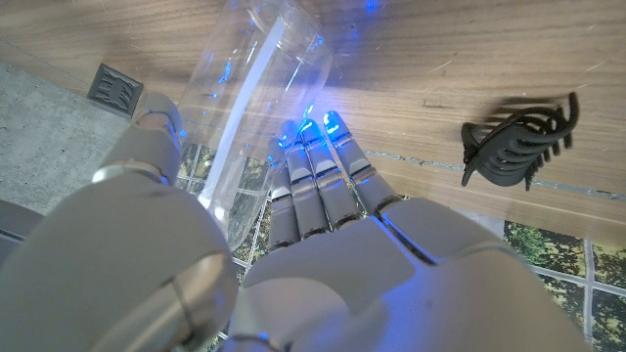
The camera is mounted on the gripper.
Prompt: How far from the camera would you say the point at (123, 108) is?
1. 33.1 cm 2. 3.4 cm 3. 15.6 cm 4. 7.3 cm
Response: 1. 33.1 cm

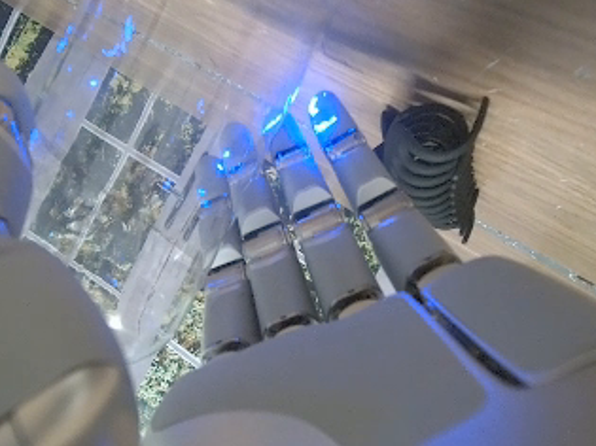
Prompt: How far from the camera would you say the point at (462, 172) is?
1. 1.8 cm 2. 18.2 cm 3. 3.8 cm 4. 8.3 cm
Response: 2. 18.2 cm

